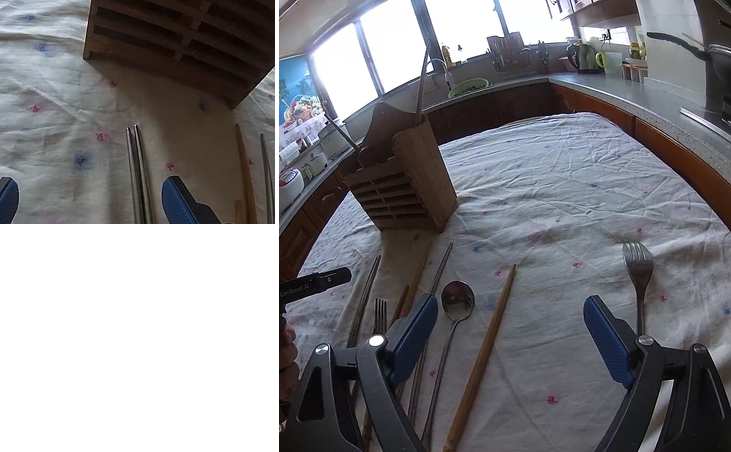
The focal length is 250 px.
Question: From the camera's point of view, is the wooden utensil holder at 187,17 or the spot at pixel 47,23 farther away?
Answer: The spot at pixel 47,23

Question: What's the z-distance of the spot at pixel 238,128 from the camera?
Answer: About 20.5 centimeters

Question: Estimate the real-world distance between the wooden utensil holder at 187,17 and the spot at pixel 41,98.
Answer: About 11.2 centimeters

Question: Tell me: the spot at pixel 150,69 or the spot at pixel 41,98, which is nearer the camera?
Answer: The spot at pixel 41,98

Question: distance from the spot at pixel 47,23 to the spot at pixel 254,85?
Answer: About 18.5 centimeters

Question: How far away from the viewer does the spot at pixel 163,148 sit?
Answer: About 17.2 centimeters

